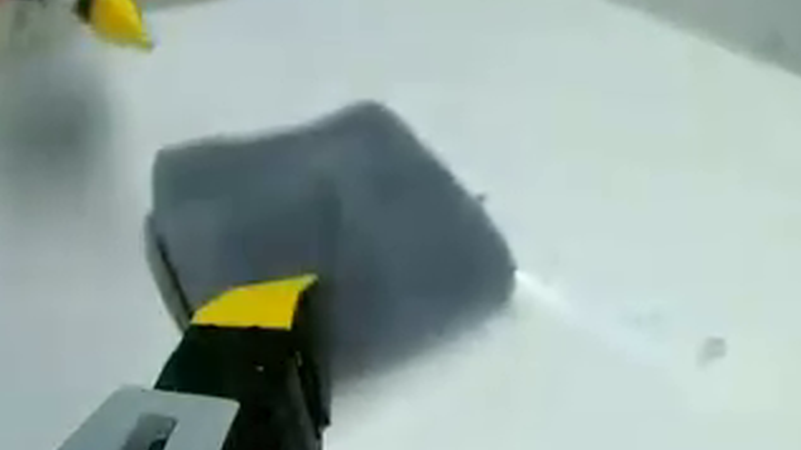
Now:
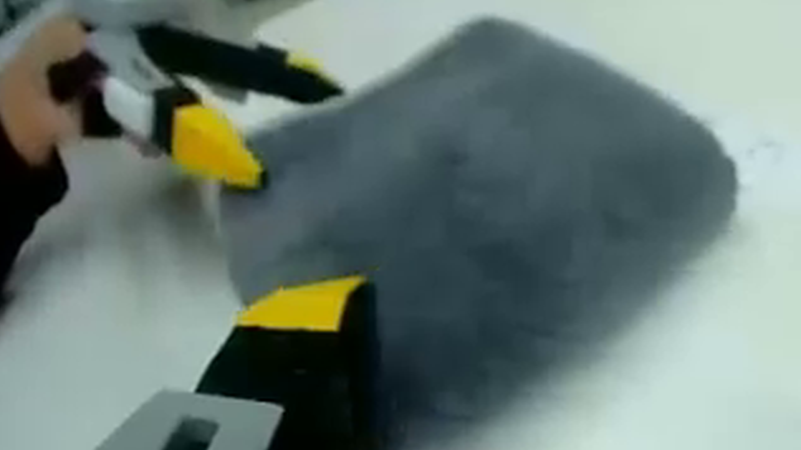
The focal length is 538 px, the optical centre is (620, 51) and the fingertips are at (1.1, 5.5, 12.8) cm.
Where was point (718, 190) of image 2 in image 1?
[498, 286]
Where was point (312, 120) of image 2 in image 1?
[225, 146]
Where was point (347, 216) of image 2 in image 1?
[246, 239]
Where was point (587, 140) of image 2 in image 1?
[418, 224]
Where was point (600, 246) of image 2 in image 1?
[409, 301]
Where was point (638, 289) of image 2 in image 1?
[421, 338]
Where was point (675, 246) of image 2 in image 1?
[454, 315]
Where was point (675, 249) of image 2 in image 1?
[453, 317]
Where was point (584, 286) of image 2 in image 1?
[386, 325]
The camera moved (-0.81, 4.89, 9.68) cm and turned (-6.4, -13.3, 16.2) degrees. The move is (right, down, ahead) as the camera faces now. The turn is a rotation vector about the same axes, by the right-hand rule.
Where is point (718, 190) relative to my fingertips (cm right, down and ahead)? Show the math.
Same point in image 1: (498, 286)
Lens distortion: too large to triangulate
Depth ≈ 22.2 cm
Right of the camera ≈ 4.2 cm
Down from the camera ≈ 6.0 cm
Offset = (right, down, depth) − fingertips = (4.2, 6.0, 22.2) − (1.1, 5.5, 12.8) = (3.1, 0.5, 9.4) cm
Would closing now pinch that exact spot? no
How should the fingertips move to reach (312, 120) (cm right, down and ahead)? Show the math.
Same point in image 1: (225, 146)
Lens distortion: too large to triangulate
Depth ≈ 23.3 cm
Right of the camera ≈ -15.2 cm
Down from the camera ≈ 3.4 cm
Offset = (right, down, depth) − fingertips = (-15.2, 3.4, 23.3) − (1.1, 5.5, 12.8) = (-16.3, -2.1, 10.5) cm
Would closing now pinch that exact spot? no
